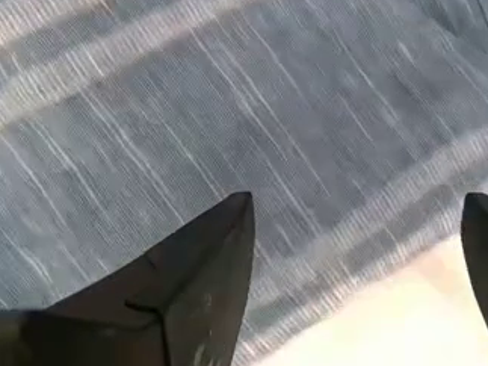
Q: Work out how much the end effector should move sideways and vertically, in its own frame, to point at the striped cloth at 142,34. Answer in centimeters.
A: left 5.8 / up 3.3
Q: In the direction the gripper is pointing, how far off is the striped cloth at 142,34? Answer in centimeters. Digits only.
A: 4.2
